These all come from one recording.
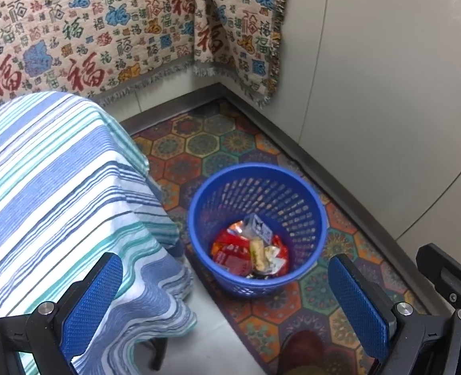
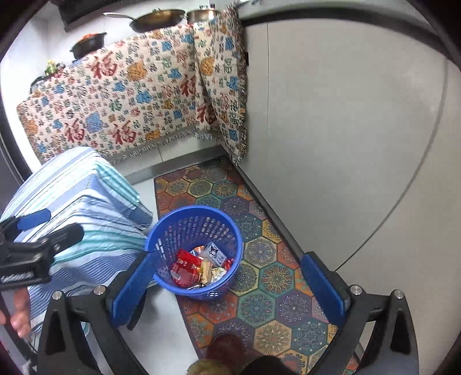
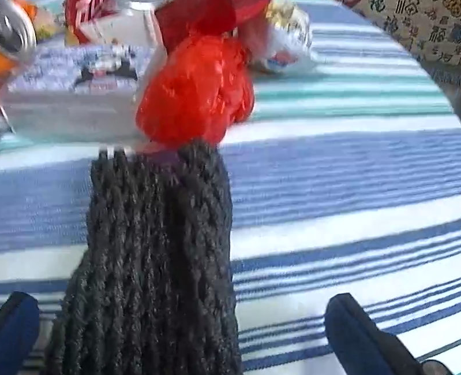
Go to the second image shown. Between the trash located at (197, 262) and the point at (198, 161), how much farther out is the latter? 530 mm
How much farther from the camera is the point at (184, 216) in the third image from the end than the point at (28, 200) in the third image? 564 mm
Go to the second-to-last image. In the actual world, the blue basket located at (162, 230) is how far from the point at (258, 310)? 402 mm
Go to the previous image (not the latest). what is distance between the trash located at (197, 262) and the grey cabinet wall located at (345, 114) 557 mm
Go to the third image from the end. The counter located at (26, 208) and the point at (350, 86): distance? 618 mm
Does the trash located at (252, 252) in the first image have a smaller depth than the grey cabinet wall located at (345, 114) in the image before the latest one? no
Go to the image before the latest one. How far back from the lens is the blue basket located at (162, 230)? 478 mm
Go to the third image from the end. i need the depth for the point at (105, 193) 216 mm
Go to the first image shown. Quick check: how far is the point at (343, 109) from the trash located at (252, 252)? 405 mm
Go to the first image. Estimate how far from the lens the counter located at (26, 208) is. 200 mm
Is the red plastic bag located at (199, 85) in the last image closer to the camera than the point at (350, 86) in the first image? yes
